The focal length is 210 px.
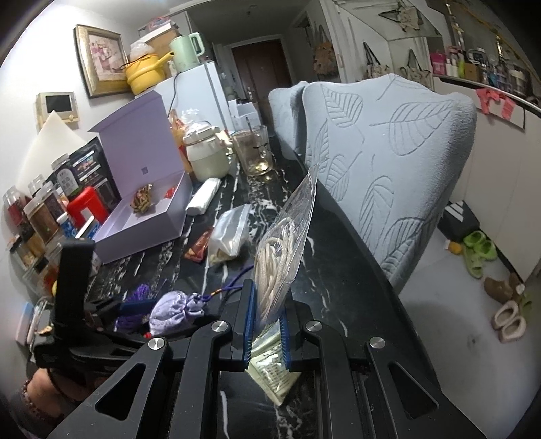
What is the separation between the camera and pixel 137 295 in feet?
0.865

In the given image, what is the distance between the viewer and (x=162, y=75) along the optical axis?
2.769ft

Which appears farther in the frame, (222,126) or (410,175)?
(222,126)

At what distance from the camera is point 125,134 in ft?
1.398

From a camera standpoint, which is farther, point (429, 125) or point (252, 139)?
point (252, 139)

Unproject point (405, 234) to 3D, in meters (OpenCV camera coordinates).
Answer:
(0.175, 0.005, 0.220)

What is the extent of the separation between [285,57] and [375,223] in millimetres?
4011

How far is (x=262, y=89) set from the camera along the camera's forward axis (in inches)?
125.74

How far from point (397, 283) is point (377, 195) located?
134 millimetres

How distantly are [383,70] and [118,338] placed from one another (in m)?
2.368

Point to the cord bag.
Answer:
(287,243)

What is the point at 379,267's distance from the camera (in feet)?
0.717

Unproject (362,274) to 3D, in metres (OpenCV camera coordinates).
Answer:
(0.109, 0.049, 0.215)

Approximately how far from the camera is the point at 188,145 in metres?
0.463

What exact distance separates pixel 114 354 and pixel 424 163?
34.2 cm

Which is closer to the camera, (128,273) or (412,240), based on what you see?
(412,240)

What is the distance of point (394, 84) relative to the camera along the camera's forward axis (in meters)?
0.240

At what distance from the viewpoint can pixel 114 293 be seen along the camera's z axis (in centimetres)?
28.2
